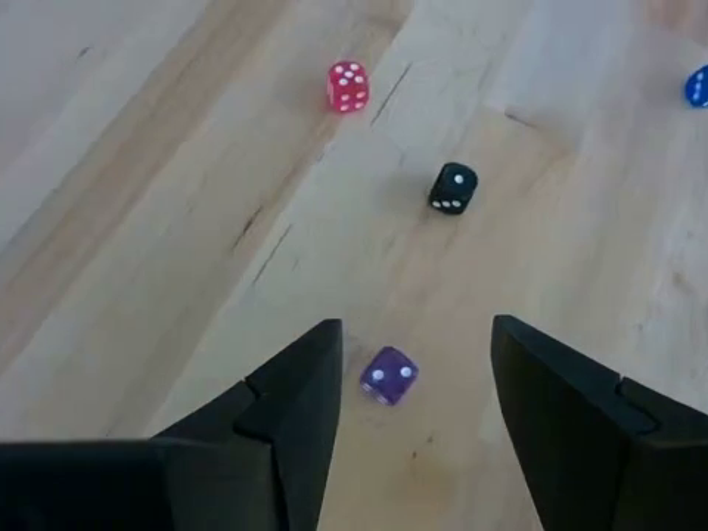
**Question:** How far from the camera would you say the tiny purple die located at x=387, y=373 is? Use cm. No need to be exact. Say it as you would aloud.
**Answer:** Fourteen centimetres.

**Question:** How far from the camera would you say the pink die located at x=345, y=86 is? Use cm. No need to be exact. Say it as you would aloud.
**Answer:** Eighteen centimetres.

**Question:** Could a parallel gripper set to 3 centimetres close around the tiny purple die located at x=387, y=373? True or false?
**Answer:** True.

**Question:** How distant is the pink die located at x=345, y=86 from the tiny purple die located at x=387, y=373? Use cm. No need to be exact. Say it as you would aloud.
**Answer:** Ten centimetres.

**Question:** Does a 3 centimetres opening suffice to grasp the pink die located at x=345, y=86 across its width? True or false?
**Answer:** True.

